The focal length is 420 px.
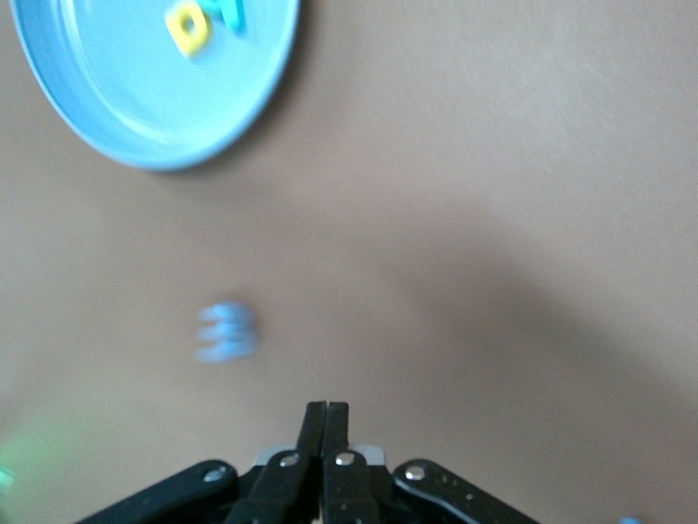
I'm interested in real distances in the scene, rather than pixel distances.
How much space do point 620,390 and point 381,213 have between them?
6.44 inches

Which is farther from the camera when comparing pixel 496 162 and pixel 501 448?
pixel 501 448

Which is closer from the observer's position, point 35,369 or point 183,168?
point 183,168

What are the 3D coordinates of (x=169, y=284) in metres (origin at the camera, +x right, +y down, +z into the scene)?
(-0.133, 0.013, 0.307)

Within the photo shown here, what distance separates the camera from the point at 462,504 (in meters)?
0.096

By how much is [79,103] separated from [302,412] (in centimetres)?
25.5

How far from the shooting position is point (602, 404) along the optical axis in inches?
9.17

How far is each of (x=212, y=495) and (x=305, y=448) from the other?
31 millimetres

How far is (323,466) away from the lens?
0.116m

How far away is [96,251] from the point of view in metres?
0.321

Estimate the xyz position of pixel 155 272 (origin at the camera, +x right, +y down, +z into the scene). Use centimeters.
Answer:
(-14.4, 0.4, 30.9)

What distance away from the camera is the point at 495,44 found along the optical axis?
0.211 metres

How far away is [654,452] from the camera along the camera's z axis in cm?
23.0

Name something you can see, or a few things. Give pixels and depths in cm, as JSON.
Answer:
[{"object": "blurred blue letter", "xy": [226, 333], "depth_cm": 30.0}]

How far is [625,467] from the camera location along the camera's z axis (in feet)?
0.777

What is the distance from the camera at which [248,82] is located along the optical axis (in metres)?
0.243

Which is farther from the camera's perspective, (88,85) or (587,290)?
(88,85)

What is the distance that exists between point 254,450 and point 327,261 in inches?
6.40
